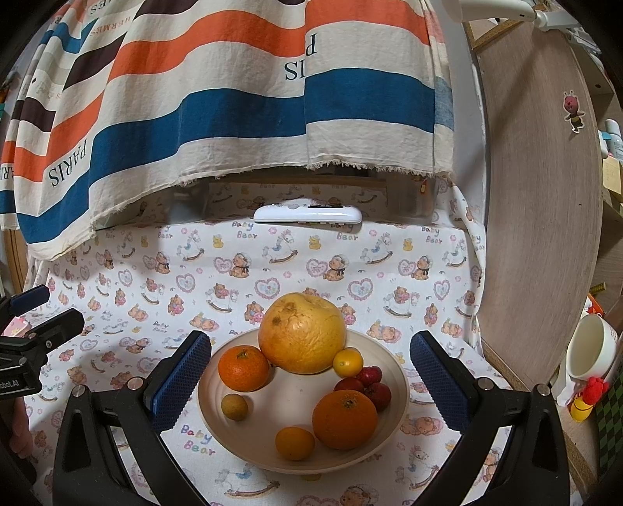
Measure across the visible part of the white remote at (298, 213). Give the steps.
Real size ≈ 14.0 cm
Edges: (254, 213), (361, 215)
Size in the image = √((361 − 254)² + (215 − 213)²) = 107 px
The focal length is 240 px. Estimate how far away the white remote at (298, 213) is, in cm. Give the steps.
Depth = focal length × real size ÷ size in the image = 240 × 14.0 ÷ 107 = 31.4 cm
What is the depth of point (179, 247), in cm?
31.6
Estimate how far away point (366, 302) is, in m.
0.338
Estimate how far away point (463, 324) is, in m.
0.328
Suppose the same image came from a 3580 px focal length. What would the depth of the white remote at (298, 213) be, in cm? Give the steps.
Depth = focal length × real size ÷ size in the image = 3580 × 14.0 ÷ 107 = 468.4 cm
